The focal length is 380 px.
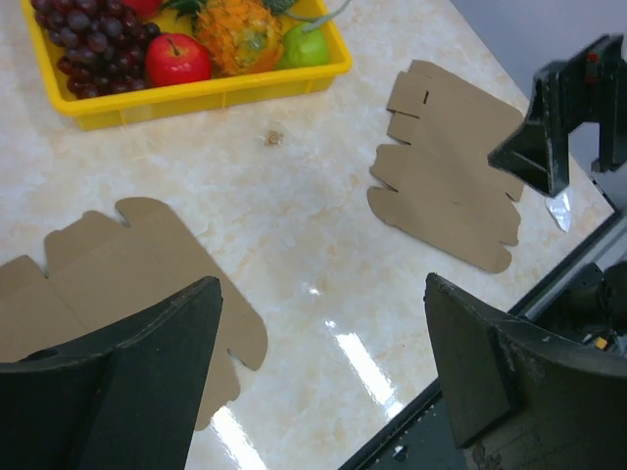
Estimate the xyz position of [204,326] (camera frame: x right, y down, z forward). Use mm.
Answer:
(-38, 31, 129)

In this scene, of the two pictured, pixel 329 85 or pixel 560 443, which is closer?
pixel 560 443

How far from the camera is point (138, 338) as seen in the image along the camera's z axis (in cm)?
8.6

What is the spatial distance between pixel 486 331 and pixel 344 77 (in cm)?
57.6

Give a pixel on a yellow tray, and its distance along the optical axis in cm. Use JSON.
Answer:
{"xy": [196, 98], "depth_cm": 46.9}

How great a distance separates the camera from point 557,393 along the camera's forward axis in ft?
0.209

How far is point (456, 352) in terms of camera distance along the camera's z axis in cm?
11.2

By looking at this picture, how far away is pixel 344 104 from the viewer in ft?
1.912

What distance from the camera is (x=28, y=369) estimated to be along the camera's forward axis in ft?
0.182

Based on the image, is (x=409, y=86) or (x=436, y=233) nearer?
(x=436, y=233)

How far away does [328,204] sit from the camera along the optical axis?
0.519 meters

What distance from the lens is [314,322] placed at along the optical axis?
1.512 ft

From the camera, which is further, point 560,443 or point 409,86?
point 409,86

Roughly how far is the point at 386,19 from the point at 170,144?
45.3 centimetres

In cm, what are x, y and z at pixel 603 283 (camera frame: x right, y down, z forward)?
(37.5, 6.3, 49.7)

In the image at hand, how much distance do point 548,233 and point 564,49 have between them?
346 mm

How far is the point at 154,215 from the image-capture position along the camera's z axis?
44.2 cm

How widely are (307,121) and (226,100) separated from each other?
0.384 ft
